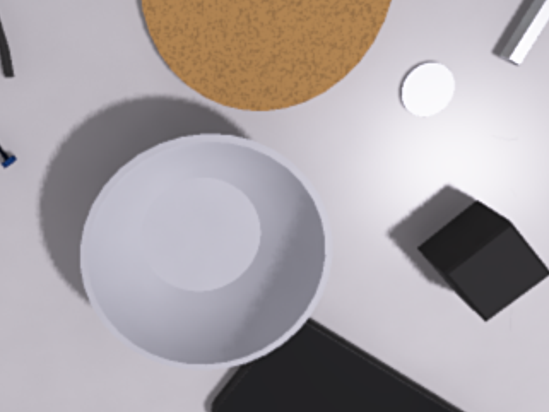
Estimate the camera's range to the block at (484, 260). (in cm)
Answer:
31.3 cm from the camera.
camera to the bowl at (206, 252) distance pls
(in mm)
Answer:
321 mm from the camera.
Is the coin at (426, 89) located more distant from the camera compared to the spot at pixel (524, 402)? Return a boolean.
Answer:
false
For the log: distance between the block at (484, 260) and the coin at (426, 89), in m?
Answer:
Best guess: 0.078 m.
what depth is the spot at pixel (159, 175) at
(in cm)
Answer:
The camera is 29.9 cm from the spot at pixel (159, 175).
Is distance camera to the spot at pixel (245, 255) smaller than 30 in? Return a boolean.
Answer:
true
